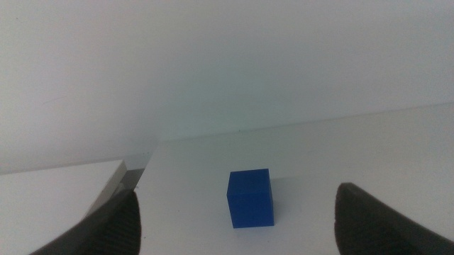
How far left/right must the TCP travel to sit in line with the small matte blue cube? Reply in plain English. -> I'd say 0.9 inches to the right.
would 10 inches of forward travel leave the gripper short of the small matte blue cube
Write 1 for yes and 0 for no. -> 0
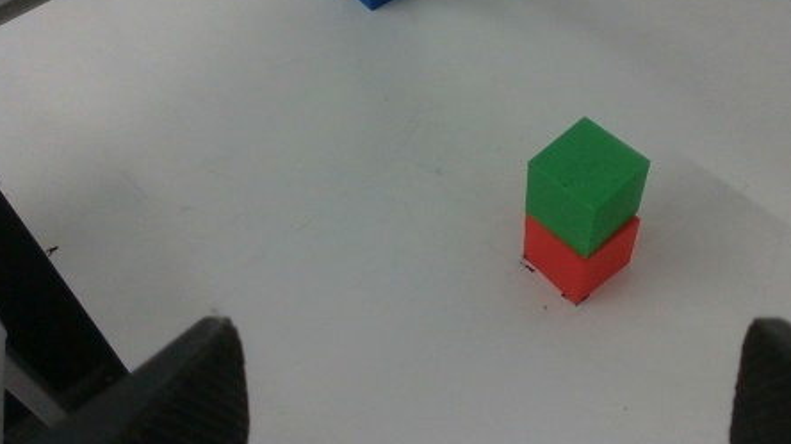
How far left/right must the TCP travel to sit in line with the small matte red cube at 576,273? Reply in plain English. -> I'd say 2.8 inches to the right.
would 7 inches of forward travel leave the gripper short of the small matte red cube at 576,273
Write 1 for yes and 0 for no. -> 1
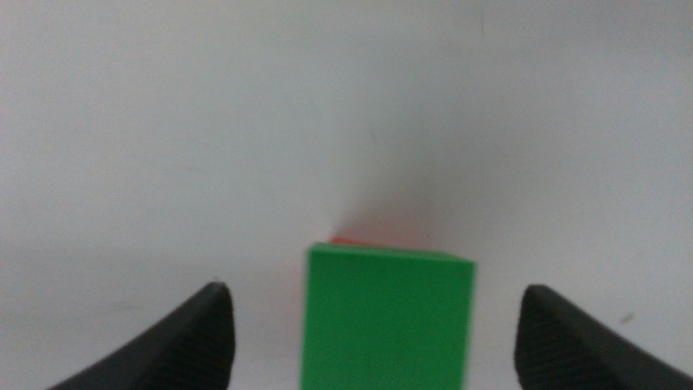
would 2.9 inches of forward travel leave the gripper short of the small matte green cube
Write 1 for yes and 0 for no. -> 0
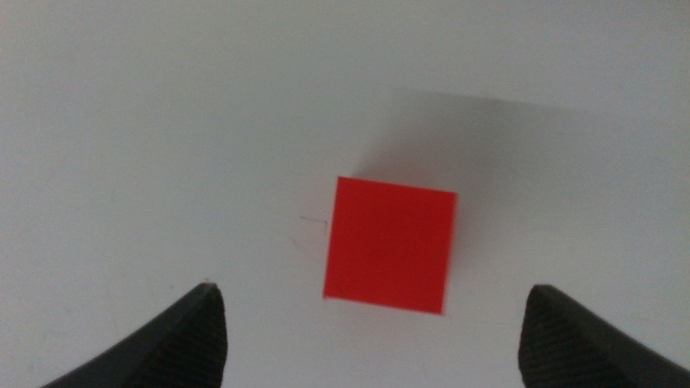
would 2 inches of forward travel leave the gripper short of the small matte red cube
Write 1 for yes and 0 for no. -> 1
